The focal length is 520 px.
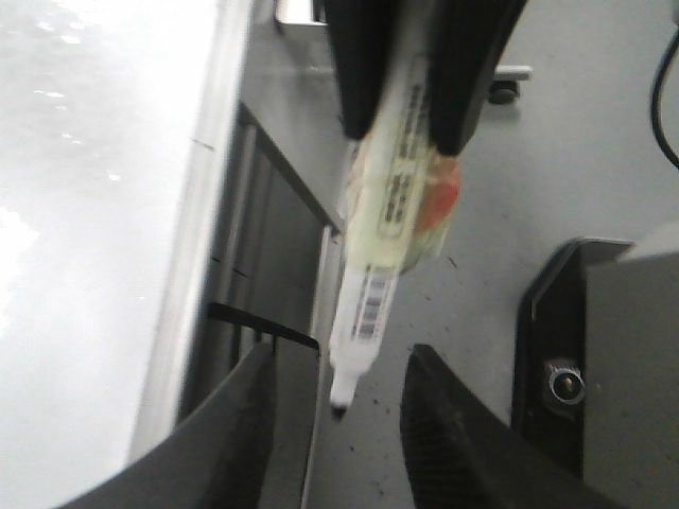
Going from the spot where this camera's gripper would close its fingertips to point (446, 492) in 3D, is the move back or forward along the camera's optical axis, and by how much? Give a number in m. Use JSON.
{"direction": "back", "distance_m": 0.024}

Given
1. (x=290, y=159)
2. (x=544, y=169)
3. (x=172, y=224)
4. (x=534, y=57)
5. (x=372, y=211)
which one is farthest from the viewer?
(x=534, y=57)

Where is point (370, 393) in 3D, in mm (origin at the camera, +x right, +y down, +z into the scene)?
(60, 317, 1033)

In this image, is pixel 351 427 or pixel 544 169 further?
pixel 544 169

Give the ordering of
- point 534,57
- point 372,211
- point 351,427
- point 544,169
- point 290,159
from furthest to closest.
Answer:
point 534,57 > point 544,169 > point 351,427 > point 290,159 > point 372,211

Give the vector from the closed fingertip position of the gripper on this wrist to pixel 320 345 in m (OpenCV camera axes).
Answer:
(-0.024, 0.107, 0.536)

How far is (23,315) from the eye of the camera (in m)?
0.23

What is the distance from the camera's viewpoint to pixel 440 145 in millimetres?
116

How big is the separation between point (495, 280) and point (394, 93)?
1001mm

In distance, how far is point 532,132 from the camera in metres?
1.14

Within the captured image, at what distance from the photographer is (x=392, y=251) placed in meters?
0.13

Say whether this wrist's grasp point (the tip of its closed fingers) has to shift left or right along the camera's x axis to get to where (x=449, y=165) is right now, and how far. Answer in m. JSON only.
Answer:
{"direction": "right", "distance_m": 0.026}

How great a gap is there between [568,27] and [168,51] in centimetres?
116.6

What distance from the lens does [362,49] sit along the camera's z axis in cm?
10.7

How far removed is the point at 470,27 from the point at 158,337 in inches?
8.79

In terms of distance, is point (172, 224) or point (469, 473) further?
point (172, 224)

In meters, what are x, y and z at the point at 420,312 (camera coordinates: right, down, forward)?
(0.164, 0.161, 1.069)

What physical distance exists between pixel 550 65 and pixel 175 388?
1.17 metres

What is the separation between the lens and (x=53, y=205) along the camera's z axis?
0.799ft

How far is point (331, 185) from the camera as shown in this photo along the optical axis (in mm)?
654

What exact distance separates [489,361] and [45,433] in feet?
2.95

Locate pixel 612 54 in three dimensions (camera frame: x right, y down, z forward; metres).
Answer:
(0.600, -0.394, 1.164)

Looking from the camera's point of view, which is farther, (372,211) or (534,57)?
(534,57)

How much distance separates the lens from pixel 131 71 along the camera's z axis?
0.896ft

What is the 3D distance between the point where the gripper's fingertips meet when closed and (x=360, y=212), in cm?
4.0

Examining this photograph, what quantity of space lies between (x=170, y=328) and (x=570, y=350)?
2.433 ft

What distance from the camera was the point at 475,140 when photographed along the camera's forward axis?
1.16 meters
